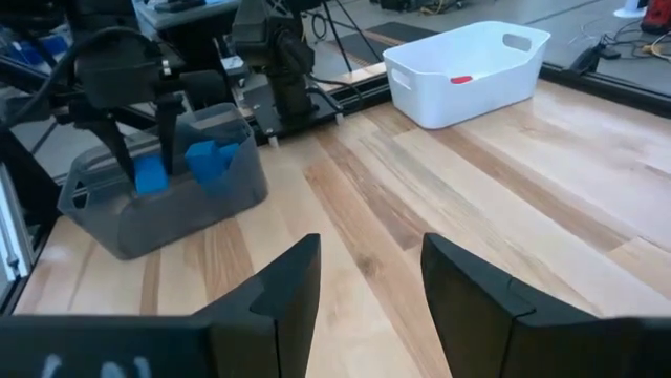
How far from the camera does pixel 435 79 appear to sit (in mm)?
419

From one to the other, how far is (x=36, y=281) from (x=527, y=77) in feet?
2.100

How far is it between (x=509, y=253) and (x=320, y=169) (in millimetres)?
240

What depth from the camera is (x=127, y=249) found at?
1.129ft

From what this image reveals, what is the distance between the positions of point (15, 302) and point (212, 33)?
0.667m

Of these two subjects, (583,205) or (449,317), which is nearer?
(449,317)

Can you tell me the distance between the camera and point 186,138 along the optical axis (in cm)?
44.4

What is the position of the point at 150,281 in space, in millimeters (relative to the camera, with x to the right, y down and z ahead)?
(-187, 90, 334)

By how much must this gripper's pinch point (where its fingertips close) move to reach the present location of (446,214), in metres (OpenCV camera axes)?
(0.093, 0.005, 0.226)

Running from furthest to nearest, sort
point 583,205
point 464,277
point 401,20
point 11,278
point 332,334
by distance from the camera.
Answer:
point 401,20, point 11,278, point 583,205, point 332,334, point 464,277

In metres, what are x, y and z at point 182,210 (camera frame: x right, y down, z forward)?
(-0.161, 0.021, 0.349)

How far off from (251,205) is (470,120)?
310 mm

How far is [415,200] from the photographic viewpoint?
360 mm

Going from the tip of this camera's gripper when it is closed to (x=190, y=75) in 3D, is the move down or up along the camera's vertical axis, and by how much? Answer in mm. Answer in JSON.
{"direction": "up", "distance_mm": 132}

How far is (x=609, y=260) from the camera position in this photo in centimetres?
26.3

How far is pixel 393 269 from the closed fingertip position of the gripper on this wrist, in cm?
19.5

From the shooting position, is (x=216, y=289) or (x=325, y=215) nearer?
(x=216, y=289)

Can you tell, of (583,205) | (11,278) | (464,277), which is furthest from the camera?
(11,278)

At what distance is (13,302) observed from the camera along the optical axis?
0.343m

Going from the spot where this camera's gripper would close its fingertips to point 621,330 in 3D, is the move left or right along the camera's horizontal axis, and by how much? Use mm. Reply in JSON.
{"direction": "right", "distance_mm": 22}

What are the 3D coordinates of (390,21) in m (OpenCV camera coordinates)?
(0.612, -2.060, 4.152)

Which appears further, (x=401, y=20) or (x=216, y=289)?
(x=401, y=20)

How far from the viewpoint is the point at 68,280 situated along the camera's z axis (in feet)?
1.168

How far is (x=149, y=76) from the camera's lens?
0.928ft

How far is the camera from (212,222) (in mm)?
373

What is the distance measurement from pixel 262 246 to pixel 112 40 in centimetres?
22.2

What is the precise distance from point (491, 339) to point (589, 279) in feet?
0.810
